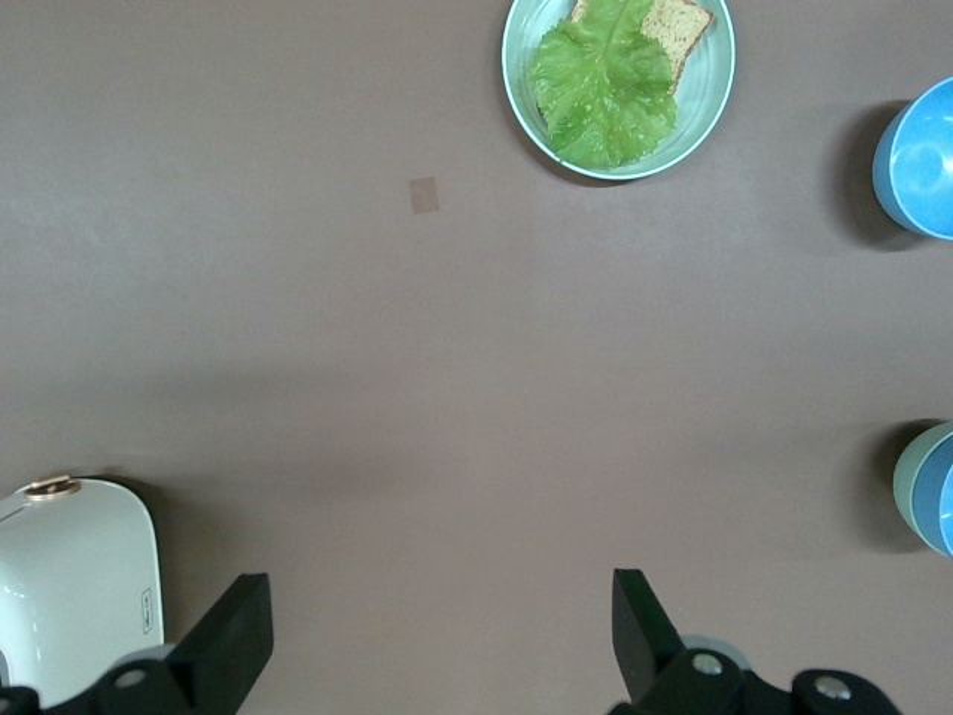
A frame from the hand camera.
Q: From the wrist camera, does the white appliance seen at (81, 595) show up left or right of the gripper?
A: Left.
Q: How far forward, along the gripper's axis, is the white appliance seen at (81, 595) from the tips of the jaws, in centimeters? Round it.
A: 27 centimetres.
